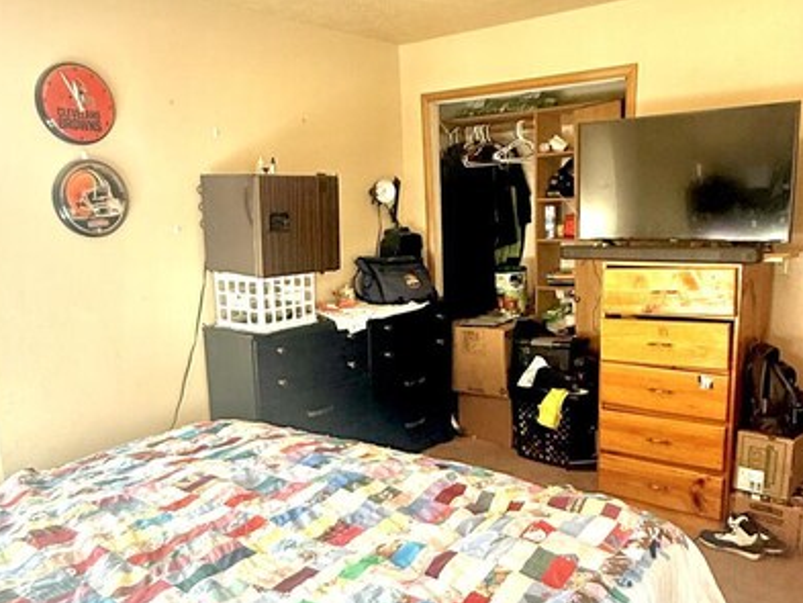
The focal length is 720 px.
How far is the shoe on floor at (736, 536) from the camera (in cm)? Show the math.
Endpoints: (702, 530), (782, 553)
Physical span ≈ 35.6 cm
Span in the image = √((782 - 702)² + (553 - 530)²) = 83 px
Depth = focal length × physical span / span in the image = 720 × 35.6 / 83 = 308.8 cm
